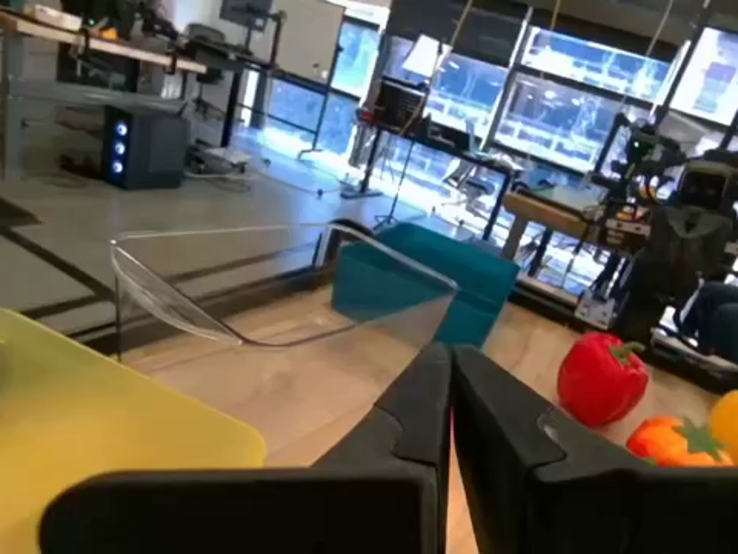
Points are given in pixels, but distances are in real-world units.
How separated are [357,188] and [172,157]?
5.310ft

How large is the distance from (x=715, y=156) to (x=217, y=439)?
2.080 ft

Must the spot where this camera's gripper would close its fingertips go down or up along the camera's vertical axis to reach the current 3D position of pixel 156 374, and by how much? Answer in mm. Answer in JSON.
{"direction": "down", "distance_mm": 51}

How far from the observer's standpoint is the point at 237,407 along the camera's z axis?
0.364 m

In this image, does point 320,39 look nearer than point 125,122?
No

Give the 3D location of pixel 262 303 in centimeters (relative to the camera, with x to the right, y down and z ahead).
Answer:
(-10.9, 2.8, 52.0)

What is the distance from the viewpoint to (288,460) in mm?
327

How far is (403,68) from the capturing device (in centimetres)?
408.4

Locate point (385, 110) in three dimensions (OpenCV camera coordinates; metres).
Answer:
(0.131, -1.304, 3.905)

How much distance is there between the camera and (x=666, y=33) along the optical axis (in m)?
3.325

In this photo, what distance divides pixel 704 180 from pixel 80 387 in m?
0.604

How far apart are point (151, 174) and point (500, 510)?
372.0 cm

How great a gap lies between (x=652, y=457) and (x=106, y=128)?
3.587m

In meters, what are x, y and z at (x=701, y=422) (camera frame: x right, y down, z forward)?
(0.386, 0.168, 0.546)

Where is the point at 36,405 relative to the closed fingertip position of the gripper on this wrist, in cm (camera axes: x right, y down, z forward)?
(-19.9, 5.0, 17.3)

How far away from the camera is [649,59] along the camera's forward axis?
338.9 centimetres

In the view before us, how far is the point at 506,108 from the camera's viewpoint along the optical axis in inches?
150.20

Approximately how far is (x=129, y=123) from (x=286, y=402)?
3282 mm

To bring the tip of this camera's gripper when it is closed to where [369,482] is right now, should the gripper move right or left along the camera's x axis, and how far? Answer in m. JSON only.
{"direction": "left", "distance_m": 0.018}

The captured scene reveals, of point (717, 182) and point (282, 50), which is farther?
point (282, 50)

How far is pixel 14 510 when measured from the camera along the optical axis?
0.249 meters

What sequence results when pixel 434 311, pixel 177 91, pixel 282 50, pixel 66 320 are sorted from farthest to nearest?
pixel 282 50 > pixel 177 91 > pixel 66 320 > pixel 434 311

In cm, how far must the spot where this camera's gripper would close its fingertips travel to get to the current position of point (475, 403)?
3.0

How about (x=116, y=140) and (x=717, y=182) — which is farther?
(x=116, y=140)

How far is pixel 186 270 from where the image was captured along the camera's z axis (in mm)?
397

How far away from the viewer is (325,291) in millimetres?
585

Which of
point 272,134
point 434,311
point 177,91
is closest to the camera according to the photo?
point 434,311
